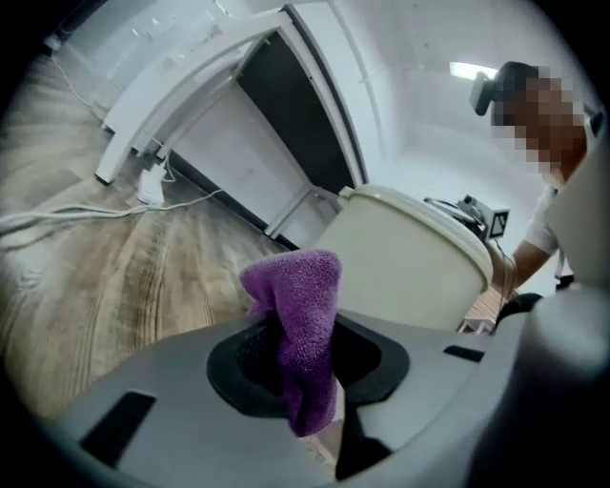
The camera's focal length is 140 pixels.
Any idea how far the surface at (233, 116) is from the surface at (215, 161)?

35.1 centimeters

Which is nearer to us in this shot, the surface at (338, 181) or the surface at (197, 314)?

the surface at (197, 314)

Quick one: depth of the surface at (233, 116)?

77.7 centimeters

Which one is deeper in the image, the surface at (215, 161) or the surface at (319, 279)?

the surface at (215, 161)

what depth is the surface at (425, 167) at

181.2 centimeters

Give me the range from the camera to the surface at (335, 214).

168.2 centimeters

